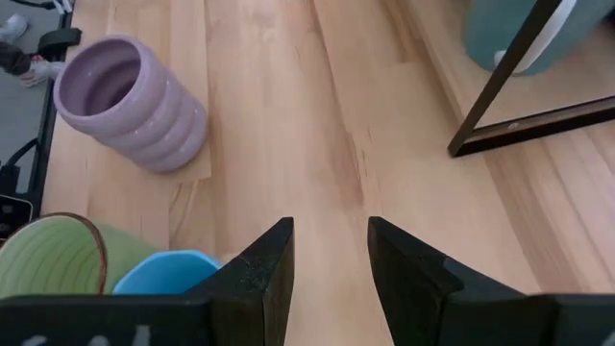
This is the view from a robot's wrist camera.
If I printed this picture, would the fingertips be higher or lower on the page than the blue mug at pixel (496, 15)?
lower
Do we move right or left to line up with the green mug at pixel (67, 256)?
left
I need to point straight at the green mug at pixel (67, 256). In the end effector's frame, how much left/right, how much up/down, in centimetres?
left 18.8 cm and down 8.1 cm
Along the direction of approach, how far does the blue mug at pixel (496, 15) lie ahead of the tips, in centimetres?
roughly 14.5 cm
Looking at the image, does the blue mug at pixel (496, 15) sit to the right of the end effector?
yes
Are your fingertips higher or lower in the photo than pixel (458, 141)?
lower
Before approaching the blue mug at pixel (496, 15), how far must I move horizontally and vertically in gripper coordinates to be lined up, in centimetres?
right 12.2 cm and up 8.4 cm
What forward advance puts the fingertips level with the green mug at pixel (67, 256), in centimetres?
roughly 9.8 cm
